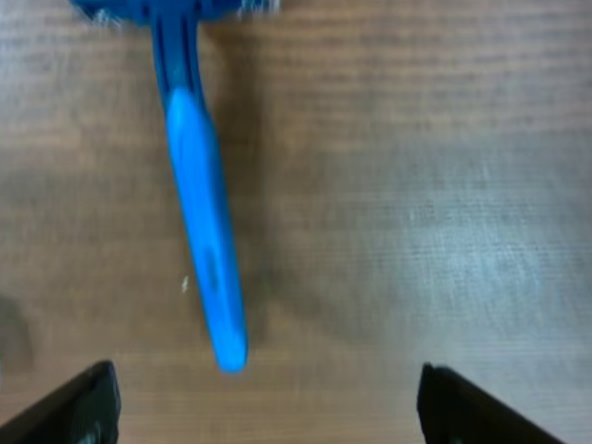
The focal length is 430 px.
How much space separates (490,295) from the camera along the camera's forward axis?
143 millimetres

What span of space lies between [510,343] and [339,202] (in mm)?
87

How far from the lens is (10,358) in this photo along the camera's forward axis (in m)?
0.142

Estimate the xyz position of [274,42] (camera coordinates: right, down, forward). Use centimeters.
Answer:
(-0.5, -4.2, 10.0)

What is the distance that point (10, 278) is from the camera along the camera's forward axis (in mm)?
126

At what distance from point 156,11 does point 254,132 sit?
36 mm

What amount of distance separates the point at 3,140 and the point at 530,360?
0.183 m

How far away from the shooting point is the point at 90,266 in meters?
0.126

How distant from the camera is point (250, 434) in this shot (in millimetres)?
170

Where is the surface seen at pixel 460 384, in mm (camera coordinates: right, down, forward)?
(30, 30, 81)

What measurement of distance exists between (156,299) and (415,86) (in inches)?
3.81

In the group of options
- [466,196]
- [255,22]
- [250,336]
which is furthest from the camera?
[250,336]

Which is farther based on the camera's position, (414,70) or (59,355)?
(59,355)

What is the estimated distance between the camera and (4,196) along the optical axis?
0.113 metres

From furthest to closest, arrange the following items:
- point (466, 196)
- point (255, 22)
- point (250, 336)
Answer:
point (250, 336), point (466, 196), point (255, 22)

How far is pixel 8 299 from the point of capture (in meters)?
0.130

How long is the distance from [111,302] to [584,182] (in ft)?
0.475

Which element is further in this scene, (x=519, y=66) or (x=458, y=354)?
(x=458, y=354)

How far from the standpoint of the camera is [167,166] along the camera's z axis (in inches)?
4.43

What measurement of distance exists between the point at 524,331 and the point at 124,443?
0.514ft

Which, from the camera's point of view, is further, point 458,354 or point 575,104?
point 458,354

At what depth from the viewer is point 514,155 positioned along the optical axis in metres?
0.119

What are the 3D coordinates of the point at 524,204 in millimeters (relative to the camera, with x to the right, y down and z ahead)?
(66, -5, 127)
